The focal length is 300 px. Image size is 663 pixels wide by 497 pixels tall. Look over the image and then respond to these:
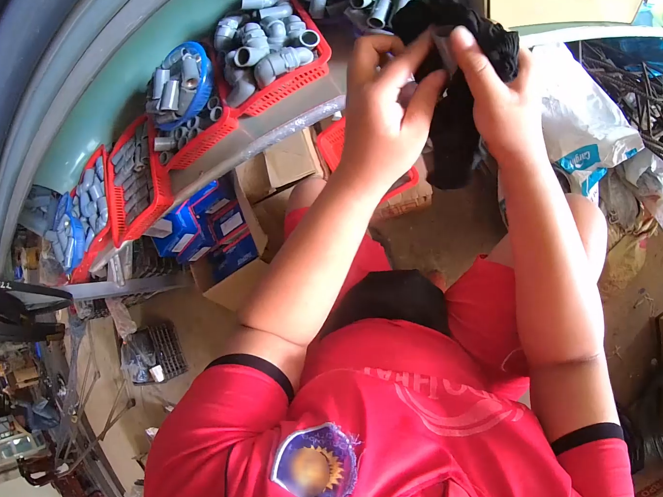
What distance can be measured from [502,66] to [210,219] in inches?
38.31

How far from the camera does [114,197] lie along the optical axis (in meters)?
0.589

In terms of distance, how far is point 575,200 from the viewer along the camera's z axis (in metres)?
0.275

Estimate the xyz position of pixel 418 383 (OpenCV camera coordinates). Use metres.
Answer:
(0.087, 0.137, 0.271)

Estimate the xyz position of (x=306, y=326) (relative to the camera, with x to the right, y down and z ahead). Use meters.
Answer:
(-0.030, 0.091, 0.342)

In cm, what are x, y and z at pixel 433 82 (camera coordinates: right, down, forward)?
(8.2, -14.0, 21.0)

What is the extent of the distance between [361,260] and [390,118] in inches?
14.86

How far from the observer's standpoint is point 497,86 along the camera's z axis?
0.174m

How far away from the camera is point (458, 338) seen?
1.271 feet

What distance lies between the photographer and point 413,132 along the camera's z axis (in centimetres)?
22.9

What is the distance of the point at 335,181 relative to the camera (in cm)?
27.7

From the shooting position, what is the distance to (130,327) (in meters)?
1.278

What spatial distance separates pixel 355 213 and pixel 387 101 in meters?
0.109

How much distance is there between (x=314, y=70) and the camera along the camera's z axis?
432mm

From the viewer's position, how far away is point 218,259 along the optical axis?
43.15 inches
